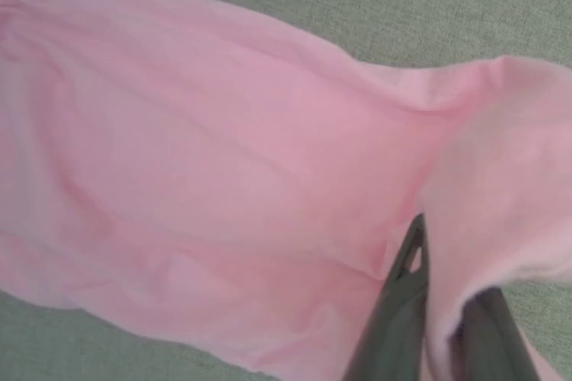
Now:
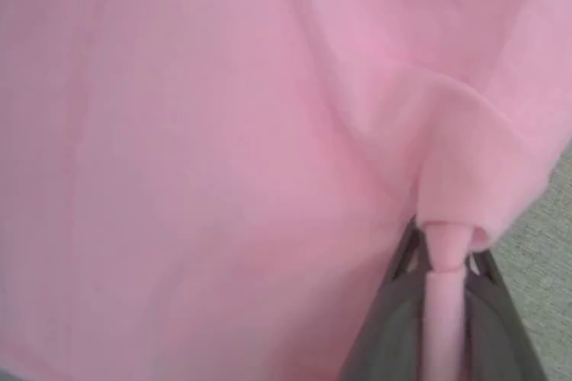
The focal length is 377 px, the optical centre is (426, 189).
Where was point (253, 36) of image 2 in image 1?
[123, 103]
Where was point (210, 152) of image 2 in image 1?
[105, 194]
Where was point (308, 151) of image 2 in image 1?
[173, 181]
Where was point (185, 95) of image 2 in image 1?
[82, 156]
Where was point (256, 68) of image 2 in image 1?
[129, 127]
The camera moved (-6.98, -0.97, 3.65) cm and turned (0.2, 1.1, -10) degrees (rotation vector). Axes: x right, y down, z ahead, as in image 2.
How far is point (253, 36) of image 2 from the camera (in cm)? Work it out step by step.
Same point in image 1: (123, 103)
Lens distortion: too large to triangulate
Depth by eye: about 12.0 cm
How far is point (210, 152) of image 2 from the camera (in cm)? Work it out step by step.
Same point in image 1: (105, 194)
Lens distortion: too large to triangulate
Depth by eye: about 11.6 cm
